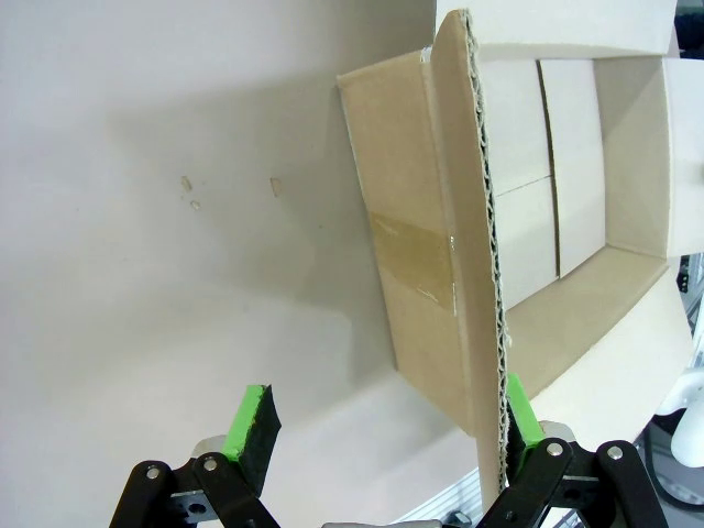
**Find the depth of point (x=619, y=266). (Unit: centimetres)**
approx. 40.7 centimetres

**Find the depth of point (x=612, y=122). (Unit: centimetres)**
approx. 38.2 centimetres

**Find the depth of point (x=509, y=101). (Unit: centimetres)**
approx. 32.3 centimetres

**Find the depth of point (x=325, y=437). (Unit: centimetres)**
approx. 32.9 centimetres

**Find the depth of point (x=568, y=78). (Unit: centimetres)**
approx. 35.0 centimetres

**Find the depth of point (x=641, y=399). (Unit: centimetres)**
approx. 31.0 centimetres

